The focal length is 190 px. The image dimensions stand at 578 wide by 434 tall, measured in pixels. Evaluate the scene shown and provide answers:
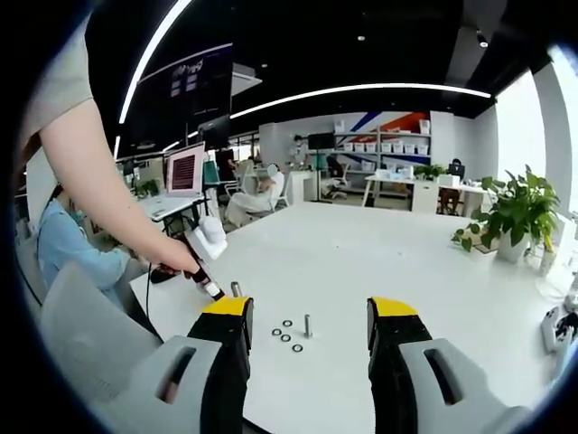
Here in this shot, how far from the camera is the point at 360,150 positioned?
523.1cm

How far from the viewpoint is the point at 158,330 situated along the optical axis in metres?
0.255

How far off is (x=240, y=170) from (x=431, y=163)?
4.844 meters

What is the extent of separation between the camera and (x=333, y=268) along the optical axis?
20.40 inches

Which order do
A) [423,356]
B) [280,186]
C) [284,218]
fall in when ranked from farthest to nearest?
[280,186]
[284,218]
[423,356]

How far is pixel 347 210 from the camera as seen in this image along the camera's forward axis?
110.5 cm

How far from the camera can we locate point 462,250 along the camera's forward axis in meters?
0.517

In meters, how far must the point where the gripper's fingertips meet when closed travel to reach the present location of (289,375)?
0.205

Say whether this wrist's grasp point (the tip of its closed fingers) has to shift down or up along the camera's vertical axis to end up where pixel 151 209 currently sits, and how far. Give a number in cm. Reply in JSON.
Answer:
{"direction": "up", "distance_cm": 8.5}

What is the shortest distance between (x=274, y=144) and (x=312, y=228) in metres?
5.960

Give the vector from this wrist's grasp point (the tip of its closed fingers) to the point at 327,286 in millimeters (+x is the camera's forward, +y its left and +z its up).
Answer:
(311, -46, -114)

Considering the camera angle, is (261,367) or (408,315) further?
(261,367)

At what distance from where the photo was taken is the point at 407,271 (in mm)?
460

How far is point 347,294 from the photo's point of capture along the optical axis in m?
0.404

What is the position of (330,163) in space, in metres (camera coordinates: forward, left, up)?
(4.831, -0.712, 1.381)

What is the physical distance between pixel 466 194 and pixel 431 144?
2.018 metres

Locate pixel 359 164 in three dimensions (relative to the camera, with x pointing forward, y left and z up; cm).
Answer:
(536.4, -166.6, 154.2)

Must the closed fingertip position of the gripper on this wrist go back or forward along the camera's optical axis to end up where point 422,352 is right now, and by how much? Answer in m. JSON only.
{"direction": "back", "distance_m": 0.080}

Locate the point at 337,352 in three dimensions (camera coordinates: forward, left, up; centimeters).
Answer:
(25.4, -5.5, -22.4)

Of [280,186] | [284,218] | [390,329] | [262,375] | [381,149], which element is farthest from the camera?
[381,149]

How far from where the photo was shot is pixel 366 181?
5.289 metres

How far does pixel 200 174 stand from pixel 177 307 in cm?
56.3

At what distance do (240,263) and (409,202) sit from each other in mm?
4477

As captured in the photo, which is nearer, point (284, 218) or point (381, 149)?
point (284, 218)

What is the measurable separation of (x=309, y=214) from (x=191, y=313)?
793 mm

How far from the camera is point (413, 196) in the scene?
264.6 centimetres

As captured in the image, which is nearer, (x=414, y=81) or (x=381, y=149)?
(x=414, y=81)
